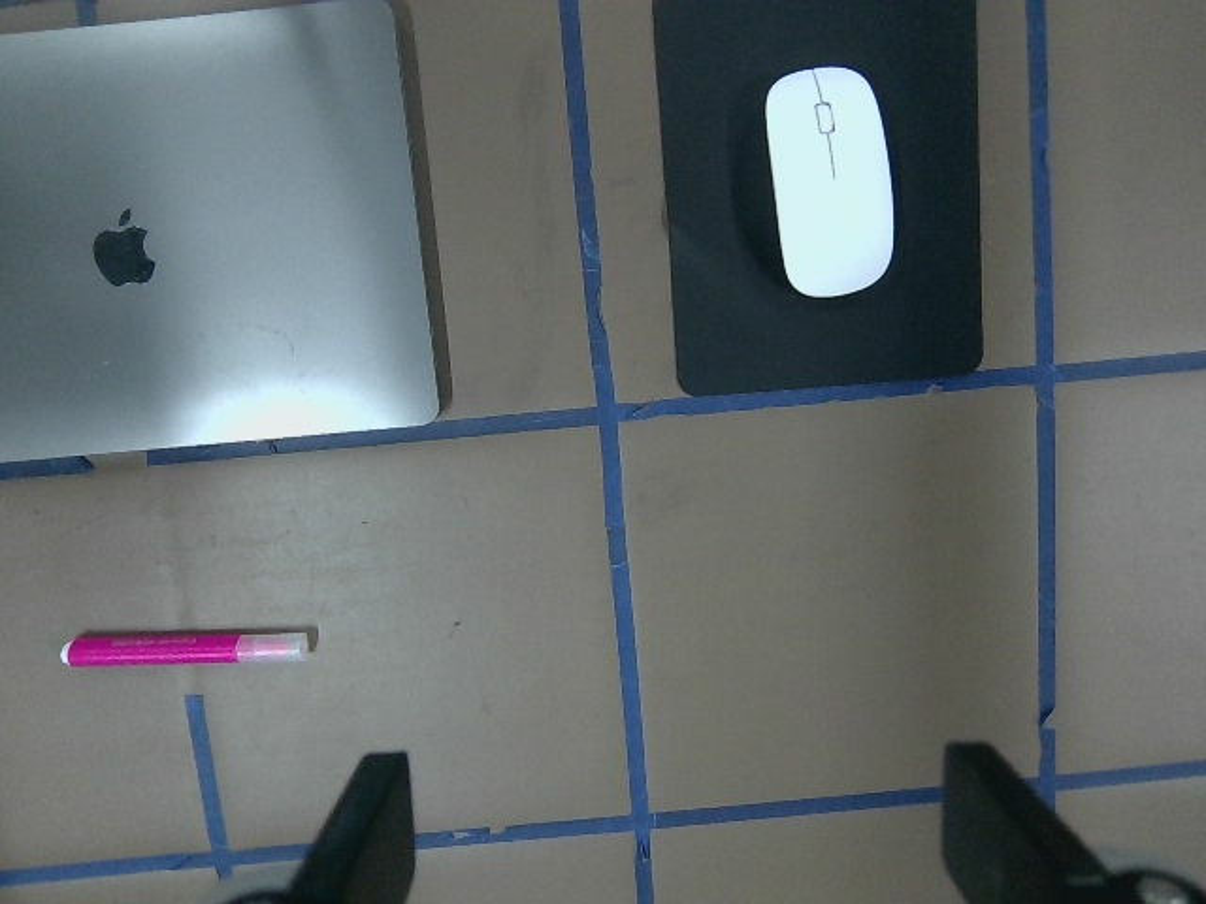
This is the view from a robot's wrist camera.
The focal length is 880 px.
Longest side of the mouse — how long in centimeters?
11.2 cm
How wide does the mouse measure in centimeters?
5.9 cm
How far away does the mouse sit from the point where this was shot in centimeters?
43.6 cm
